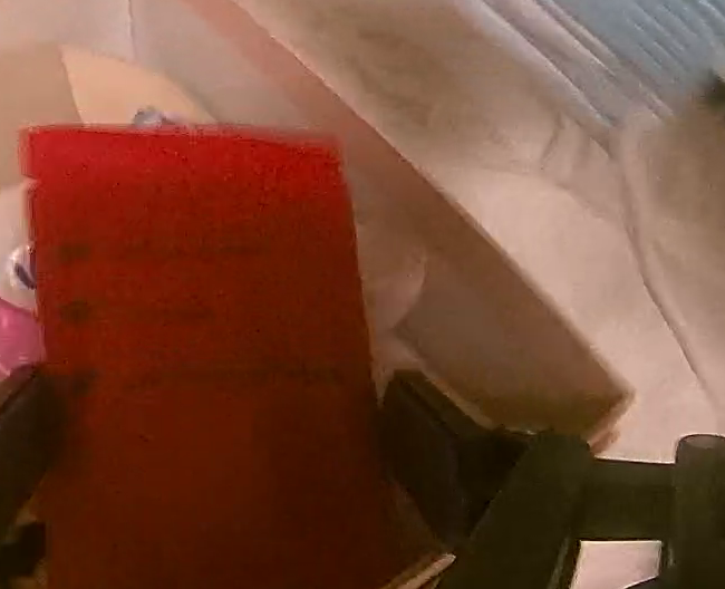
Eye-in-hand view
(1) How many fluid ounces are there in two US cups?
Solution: Two US cups equal 16 US fluid ounces.
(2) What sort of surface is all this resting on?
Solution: Pale, wrinkled fabric
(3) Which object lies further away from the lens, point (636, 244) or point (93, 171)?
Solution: point (636, 244)
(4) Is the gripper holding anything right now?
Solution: Yes, a flat red item with faint dark markings is between its jaws.
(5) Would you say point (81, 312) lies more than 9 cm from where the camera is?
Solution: yes
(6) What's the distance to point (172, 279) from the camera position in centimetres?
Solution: 13.3
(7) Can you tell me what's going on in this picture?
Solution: A dark gripper has a flat red item between its jaws above an open box with a few things inside, set on pale, wrinkled fabric.
